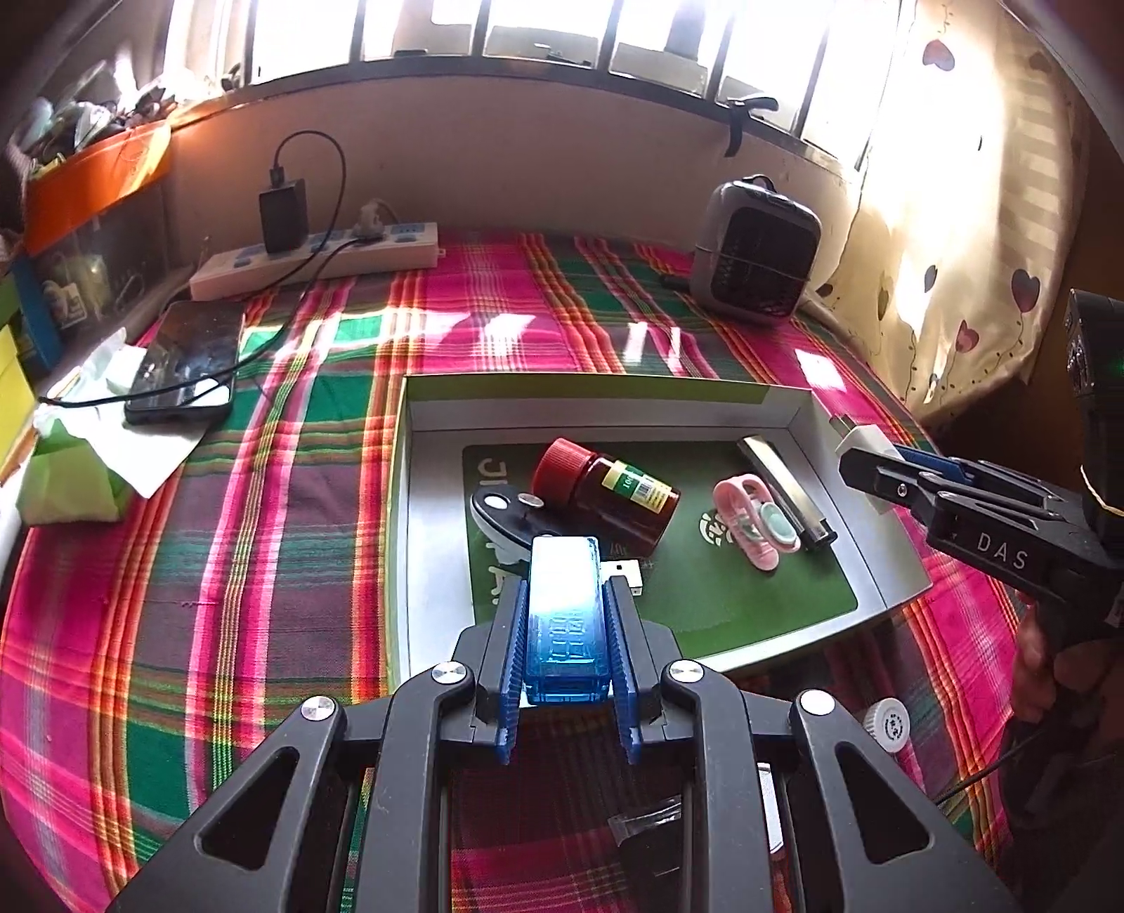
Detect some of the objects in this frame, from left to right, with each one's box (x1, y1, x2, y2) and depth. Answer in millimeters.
- white power strip: [190, 223, 439, 301], 278 mm
- black power adapter: [259, 166, 309, 254], 280 mm
- green white cardboard box: [384, 374, 930, 685], 213 mm
- brown medicine bottle: [531, 438, 680, 558], 166 mm
- gray portable heater: [690, 175, 821, 324], 323 mm
- pink hair clip: [713, 475, 799, 572], 189 mm
- white bottle cap: [863, 698, 910, 754], 123 mm

